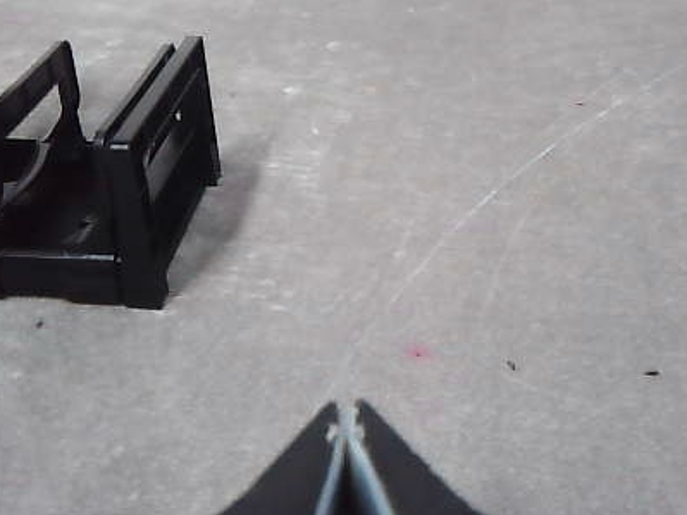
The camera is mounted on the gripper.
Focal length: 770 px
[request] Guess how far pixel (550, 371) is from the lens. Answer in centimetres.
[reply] 29.7 cm.
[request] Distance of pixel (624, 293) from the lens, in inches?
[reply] 13.1 in.
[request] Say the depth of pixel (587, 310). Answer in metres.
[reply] 0.325 m.
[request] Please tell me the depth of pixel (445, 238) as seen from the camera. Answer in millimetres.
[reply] 371 mm.
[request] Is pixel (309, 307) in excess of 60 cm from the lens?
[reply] No.
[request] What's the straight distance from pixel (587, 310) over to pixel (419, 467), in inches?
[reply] 9.5 in.
